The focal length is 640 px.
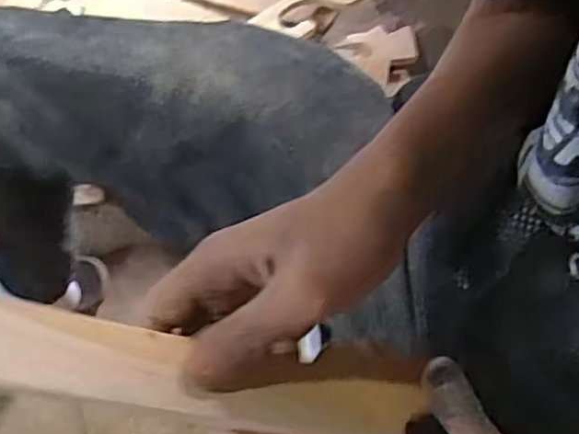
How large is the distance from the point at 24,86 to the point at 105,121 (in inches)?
2.48

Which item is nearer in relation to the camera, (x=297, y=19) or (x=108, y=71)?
(x=108, y=71)

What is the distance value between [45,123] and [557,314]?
34.4cm

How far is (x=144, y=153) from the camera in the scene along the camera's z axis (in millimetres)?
443

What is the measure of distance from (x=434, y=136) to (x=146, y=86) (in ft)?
0.68

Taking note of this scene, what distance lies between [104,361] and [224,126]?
244 mm

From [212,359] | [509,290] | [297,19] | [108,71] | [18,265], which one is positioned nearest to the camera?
[212,359]

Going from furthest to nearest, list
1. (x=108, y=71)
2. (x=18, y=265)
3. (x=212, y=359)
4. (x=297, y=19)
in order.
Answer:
(x=297, y=19) → (x=18, y=265) → (x=108, y=71) → (x=212, y=359)

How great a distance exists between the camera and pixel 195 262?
25.9cm

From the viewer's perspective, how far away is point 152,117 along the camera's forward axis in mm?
440

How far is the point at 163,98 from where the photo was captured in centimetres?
44.0

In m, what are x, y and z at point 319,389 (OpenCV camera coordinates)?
(0.012, 0.074, 0.277)

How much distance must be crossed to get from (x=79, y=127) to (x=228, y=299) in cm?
23.4

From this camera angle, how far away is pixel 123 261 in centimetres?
89.0

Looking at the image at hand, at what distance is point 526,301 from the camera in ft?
1.13

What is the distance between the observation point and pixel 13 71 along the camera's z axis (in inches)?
16.97

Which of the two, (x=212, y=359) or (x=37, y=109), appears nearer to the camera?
(x=212, y=359)

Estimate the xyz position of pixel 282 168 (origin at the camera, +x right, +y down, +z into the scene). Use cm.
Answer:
(-0.7, -3.3, 44.8)

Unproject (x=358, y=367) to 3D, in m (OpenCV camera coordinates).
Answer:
(0.030, 0.068, 0.292)

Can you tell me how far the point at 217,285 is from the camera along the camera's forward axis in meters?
0.26

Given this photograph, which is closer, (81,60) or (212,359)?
(212,359)

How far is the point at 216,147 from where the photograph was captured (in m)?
0.45

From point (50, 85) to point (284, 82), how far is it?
163 millimetres
